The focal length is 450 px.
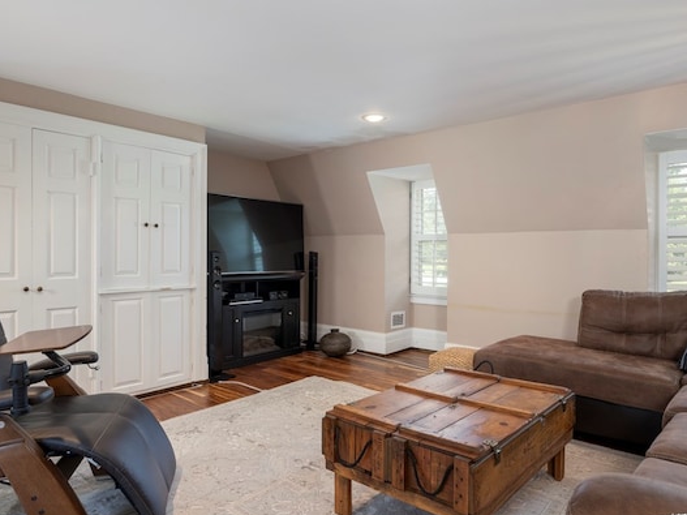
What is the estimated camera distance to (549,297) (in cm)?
406

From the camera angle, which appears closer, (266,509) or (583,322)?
(266,509)

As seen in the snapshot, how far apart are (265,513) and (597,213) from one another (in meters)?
3.33

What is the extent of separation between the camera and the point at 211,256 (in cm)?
420

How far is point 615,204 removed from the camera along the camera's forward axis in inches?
142

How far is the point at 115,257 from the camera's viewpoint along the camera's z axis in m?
3.42

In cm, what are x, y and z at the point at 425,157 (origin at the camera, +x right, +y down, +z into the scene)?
(78, -95, 433)

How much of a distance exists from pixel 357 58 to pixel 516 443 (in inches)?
82.4

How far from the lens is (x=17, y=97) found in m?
2.94

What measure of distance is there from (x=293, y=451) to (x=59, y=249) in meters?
2.14

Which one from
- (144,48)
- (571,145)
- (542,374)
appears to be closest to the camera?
(144,48)

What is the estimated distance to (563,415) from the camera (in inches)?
86.7

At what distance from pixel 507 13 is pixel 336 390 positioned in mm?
2899

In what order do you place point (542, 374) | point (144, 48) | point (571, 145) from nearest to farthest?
point (144, 48)
point (542, 374)
point (571, 145)

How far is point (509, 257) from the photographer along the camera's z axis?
4333mm

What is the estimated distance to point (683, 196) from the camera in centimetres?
359

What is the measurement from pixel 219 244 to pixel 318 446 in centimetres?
240

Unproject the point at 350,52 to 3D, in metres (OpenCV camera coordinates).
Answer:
(0.03, -1.12, 2.48)

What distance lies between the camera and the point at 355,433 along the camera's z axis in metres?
1.90

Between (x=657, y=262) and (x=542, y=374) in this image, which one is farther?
(x=657, y=262)

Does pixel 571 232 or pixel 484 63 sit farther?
pixel 571 232

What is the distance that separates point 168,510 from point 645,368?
8.94ft

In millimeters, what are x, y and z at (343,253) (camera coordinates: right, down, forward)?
(-4, -48, 5572)
